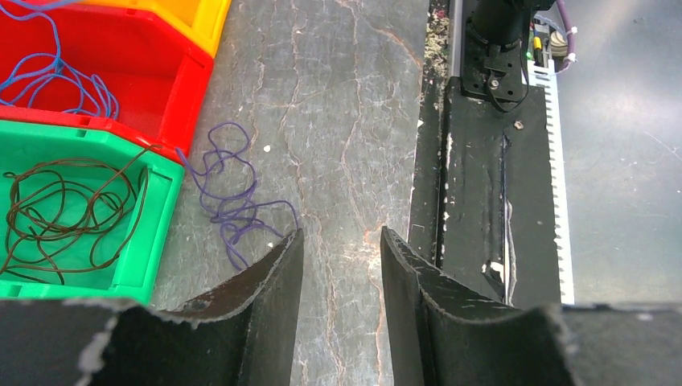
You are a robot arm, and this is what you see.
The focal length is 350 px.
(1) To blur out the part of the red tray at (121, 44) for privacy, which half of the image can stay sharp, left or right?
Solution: right
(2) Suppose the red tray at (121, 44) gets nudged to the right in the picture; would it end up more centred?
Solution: yes
